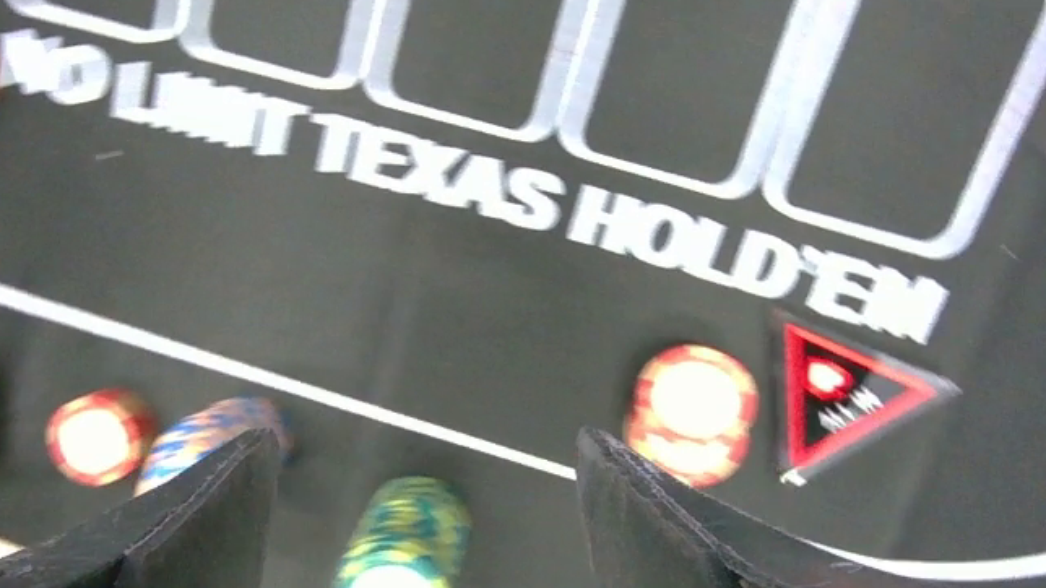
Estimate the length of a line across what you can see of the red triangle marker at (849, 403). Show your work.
True size: about 5.5 cm
Opposite edges: (784, 403), (933, 405)
Size in pixels = sqrt((933 - 784)^2 + (405 - 403)^2) = 149 px
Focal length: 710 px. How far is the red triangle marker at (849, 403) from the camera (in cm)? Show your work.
Depth = focal length * true size / size in pixels = 710 * 5.5 / 149 = 26.2 cm
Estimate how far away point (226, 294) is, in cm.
30.8
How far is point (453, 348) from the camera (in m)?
0.297
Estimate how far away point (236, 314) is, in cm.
30.9
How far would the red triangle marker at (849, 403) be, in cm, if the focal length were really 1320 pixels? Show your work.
Depth = focal length * true size / size in pixels = 1320 * 5.5 / 149 = 48.7 cm
